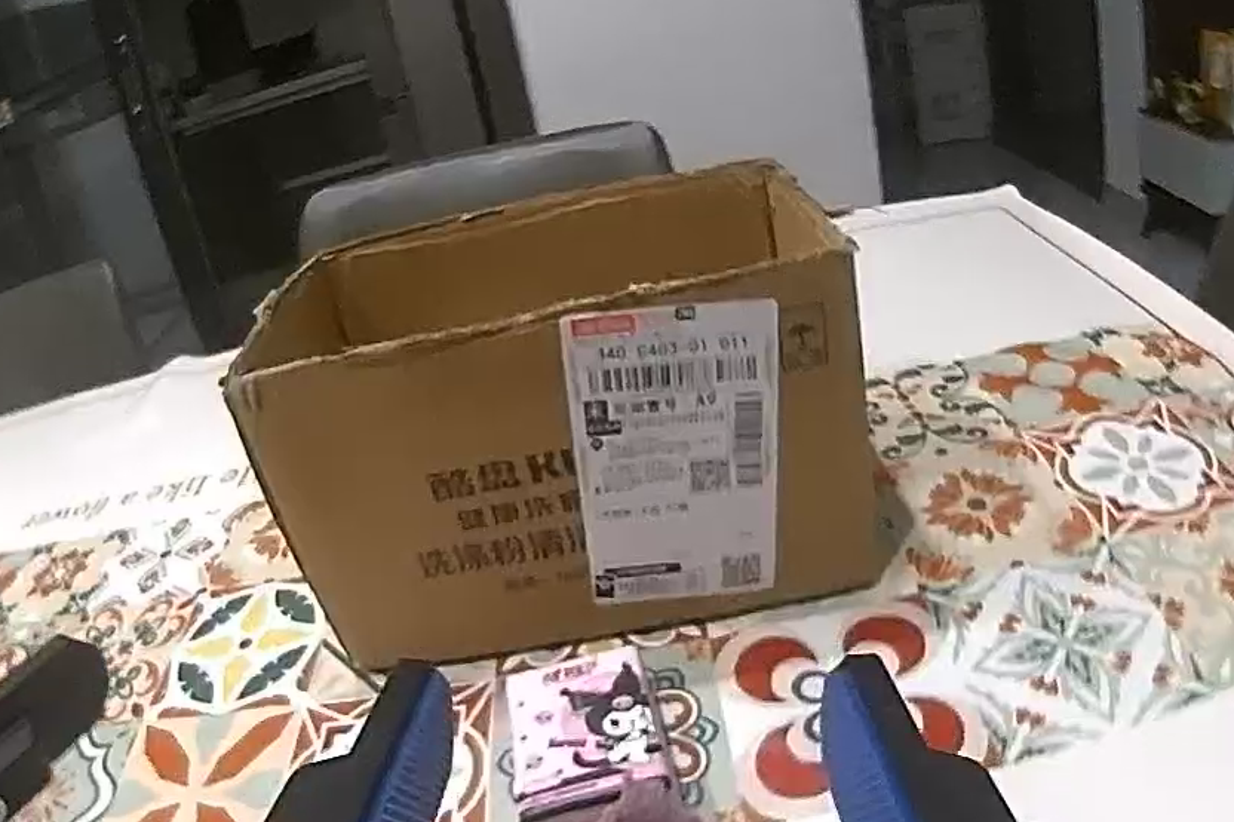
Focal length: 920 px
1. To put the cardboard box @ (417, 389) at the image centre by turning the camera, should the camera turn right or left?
left
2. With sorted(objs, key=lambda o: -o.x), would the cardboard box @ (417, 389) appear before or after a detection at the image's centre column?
after
